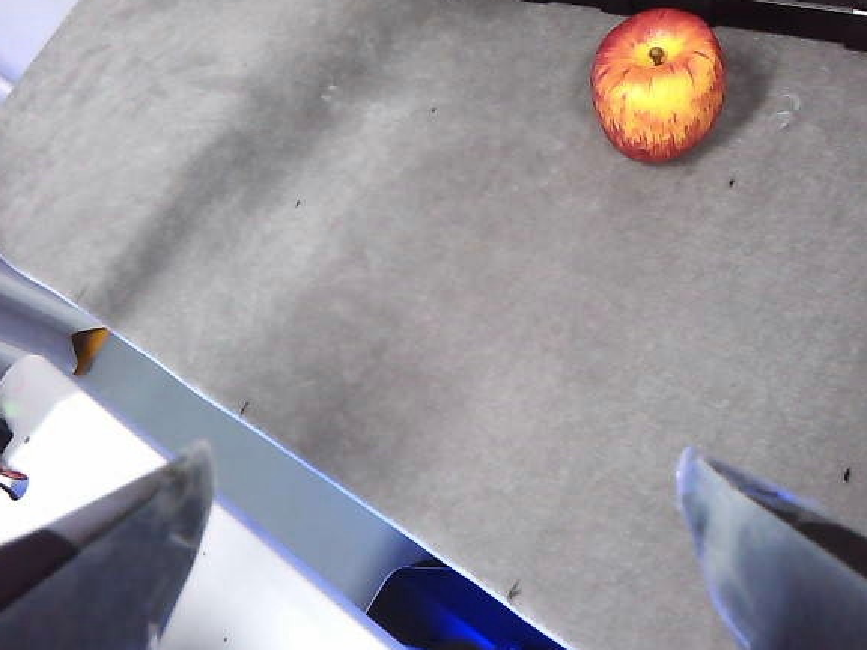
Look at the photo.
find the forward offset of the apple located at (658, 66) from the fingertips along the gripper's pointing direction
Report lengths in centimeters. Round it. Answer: The axial distance from the jaws to the apple located at (658, 66) is 25 cm.
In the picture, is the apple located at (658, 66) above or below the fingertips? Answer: In the picture, the apple located at (658, 66) is above the fingertips.
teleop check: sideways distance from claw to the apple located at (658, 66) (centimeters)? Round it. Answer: The left/right displacement of the apple located at (658, 66) relative to the tool tip is 10 cm right.
